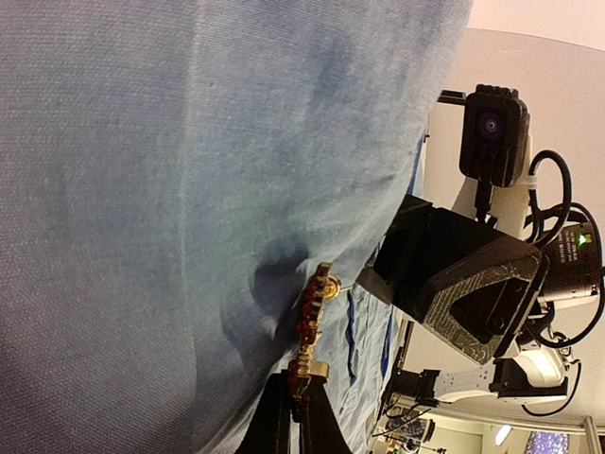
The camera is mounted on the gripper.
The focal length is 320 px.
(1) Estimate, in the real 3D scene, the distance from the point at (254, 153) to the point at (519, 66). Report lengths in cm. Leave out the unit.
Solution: 75.5
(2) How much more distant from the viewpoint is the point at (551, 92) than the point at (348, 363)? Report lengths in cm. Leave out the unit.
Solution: 29.5
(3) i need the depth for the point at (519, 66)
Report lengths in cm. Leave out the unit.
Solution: 53.1
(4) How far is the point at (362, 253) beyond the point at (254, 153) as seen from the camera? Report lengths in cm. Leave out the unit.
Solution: 7.3
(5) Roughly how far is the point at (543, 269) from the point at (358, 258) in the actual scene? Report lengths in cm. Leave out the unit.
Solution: 10.4
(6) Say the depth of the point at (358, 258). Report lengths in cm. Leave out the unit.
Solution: 14.7
